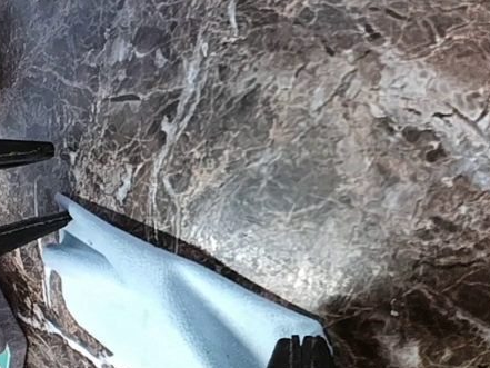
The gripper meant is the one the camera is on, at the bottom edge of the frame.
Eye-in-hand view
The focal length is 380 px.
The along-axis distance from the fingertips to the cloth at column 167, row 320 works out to 1.9 cm.
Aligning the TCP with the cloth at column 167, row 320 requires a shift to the left.
